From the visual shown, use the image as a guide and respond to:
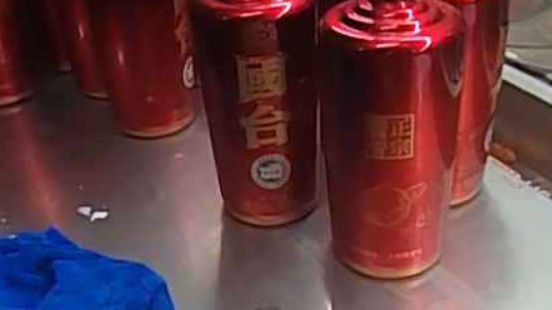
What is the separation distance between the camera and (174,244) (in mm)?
513

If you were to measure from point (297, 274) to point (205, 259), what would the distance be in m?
0.070

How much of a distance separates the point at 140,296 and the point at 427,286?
185 millimetres

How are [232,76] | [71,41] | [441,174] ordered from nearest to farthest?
[441,174] < [232,76] < [71,41]

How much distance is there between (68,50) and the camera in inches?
31.00

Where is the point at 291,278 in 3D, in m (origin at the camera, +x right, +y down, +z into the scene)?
(0.011, 0.083, 0.471)

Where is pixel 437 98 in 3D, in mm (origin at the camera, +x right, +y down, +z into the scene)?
(92, -32, 393)

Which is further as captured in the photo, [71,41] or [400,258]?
[71,41]

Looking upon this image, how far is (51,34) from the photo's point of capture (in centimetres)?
77.0

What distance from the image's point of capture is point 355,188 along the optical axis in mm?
451

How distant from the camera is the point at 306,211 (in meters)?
0.520

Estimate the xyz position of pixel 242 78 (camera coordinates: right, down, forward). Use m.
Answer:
(-0.021, -0.049, 0.443)

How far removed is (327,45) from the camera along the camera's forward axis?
405 millimetres

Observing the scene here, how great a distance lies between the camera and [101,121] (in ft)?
2.242

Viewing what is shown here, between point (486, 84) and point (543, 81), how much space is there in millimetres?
141

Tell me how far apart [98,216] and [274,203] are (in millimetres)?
145

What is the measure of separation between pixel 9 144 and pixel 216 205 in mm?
246

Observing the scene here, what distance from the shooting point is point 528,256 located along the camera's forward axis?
0.463 m

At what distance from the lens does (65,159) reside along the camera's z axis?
63.0 cm

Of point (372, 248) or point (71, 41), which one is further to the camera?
point (71, 41)

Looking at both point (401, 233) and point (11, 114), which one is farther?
point (11, 114)

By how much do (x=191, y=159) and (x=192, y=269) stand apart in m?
0.131

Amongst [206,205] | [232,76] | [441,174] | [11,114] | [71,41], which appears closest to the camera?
[441,174]
